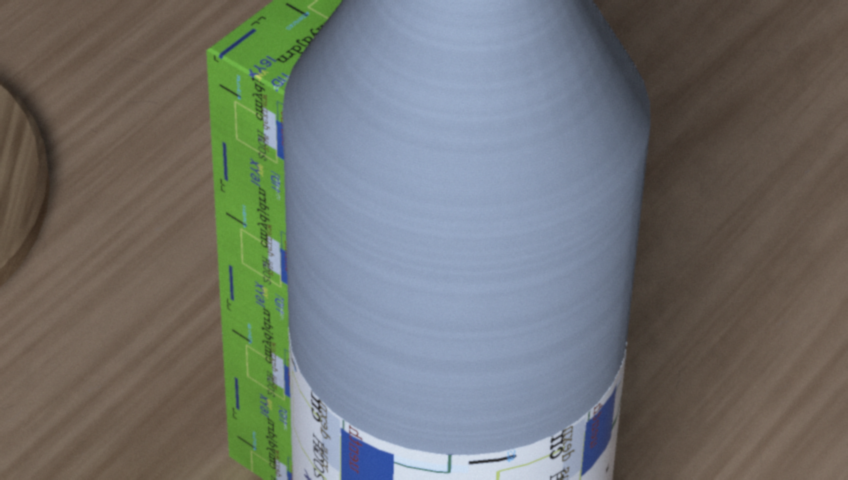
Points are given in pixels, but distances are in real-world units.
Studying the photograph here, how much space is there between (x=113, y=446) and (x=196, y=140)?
0.146 m

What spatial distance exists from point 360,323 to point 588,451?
82 millimetres

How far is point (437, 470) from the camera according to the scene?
0.656 metres

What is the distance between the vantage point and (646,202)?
935 millimetres

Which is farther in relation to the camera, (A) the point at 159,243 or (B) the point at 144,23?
(B) the point at 144,23

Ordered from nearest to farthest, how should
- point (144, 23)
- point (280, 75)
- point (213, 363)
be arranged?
point (280, 75)
point (213, 363)
point (144, 23)

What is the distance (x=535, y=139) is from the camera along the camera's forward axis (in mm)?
592

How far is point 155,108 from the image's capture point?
965mm

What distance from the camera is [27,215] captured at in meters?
0.906

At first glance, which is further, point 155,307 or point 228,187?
point 155,307

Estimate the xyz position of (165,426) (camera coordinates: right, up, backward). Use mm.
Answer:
(-85, -61, -858)

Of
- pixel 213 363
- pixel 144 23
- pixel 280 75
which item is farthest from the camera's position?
pixel 144 23

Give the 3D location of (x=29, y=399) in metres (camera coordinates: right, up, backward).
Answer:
(-0.130, -0.053, -0.865)

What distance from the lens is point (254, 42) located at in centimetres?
72.5

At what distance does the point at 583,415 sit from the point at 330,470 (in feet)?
0.225

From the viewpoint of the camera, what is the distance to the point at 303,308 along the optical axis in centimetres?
64.9

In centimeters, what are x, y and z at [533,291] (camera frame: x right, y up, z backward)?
(2.6, -1.2, -61.3)

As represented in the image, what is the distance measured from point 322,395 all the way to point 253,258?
116mm

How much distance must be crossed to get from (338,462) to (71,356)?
0.228m

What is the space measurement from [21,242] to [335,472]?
25.8 centimetres

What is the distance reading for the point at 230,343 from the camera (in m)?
0.807

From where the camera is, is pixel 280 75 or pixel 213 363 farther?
pixel 213 363

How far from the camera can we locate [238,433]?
32.92 inches
